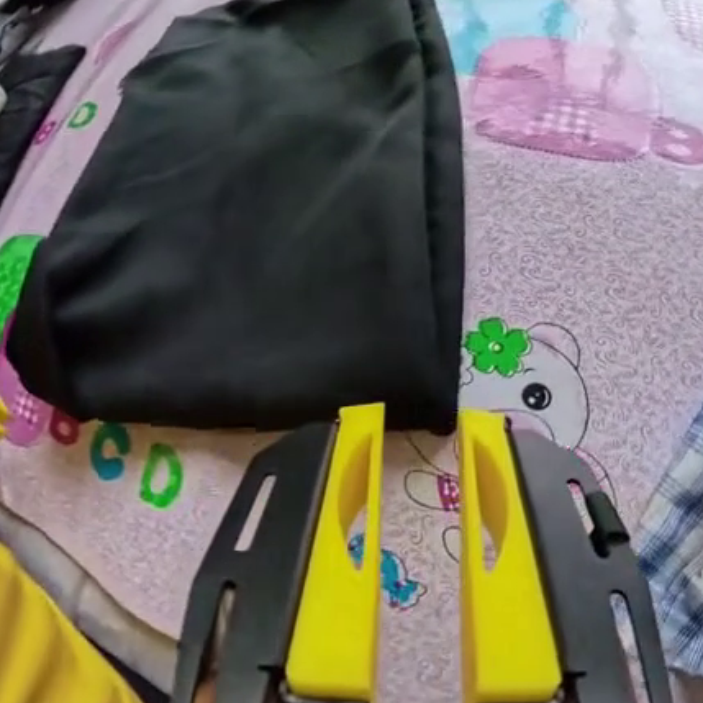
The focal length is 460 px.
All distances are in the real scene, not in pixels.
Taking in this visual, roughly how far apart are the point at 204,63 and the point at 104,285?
7.41 inches

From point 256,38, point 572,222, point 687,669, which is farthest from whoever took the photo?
point 256,38

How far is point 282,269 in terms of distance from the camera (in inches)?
9.50

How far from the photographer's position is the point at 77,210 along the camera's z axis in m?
0.289

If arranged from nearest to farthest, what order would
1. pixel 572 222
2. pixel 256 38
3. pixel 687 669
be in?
pixel 687 669 < pixel 572 222 < pixel 256 38

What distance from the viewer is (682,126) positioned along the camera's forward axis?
214mm

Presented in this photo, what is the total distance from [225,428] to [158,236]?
0.129 meters

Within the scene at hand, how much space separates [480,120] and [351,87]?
0.083 metres

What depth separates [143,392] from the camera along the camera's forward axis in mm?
249

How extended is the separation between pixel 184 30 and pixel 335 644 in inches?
17.66

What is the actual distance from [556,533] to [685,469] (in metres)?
0.133

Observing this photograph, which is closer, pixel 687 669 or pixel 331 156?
pixel 687 669

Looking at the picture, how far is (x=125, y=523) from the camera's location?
0.814ft

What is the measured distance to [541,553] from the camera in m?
0.070

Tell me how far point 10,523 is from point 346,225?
1.090 ft

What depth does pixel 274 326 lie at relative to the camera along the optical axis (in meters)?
0.233

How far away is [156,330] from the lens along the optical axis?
10.12 inches

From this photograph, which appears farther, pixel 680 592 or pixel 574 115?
pixel 574 115

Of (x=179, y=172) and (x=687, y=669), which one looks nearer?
(x=687, y=669)

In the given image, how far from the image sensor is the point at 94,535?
0.842ft

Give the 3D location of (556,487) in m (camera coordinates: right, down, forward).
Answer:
(0.041, 0.027, 0.083)

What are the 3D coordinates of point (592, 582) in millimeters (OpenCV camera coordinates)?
(40, 38, 63)

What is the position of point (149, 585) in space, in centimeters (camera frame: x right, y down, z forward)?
(-11.7, 12.6, 22.4)
